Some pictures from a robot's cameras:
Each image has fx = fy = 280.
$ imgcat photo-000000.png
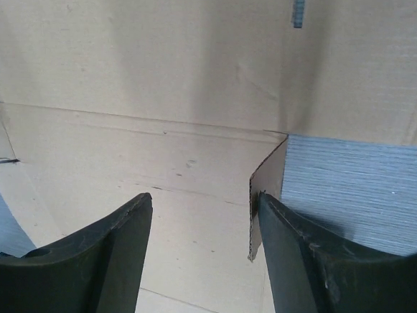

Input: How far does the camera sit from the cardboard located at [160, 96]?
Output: It's 191mm away.
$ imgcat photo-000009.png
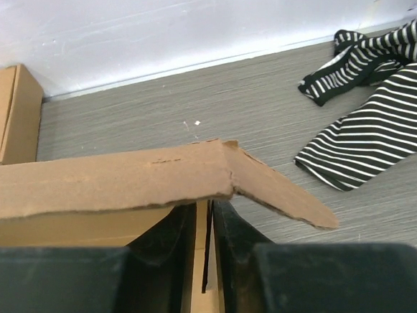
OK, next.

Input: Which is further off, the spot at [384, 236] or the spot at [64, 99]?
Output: The spot at [64, 99] is farther.
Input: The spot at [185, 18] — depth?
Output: It's 420mm away.
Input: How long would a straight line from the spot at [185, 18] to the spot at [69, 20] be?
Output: They're about 163mm apart.
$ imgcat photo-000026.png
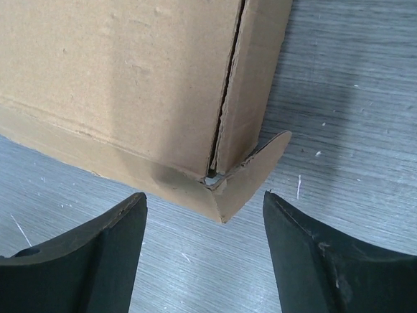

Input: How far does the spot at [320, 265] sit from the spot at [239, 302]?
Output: About 174mm apart.
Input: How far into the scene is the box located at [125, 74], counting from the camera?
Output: The box located at [125, 74] sits about 122mm away.
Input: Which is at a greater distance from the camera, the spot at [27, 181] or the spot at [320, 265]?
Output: My answer is the spot at [27, 181].
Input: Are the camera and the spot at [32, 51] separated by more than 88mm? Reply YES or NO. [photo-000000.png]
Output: YES.
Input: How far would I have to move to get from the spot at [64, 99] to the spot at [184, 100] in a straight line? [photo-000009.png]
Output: Around 211mm.
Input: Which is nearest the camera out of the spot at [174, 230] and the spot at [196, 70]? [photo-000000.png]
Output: The spot at [196, 70], it seems.
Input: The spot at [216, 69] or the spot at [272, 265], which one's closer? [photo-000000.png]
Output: The spot at [272, 265], it seems.
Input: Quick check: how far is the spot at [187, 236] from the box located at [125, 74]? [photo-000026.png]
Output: Around 145mm, point to point.
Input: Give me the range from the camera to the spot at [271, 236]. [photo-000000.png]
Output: Estimated at 118mm.
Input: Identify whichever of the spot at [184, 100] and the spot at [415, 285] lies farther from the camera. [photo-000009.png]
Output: The farther one is the spot at [184, 100].
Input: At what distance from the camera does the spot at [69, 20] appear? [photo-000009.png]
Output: Estimated at 397mm.
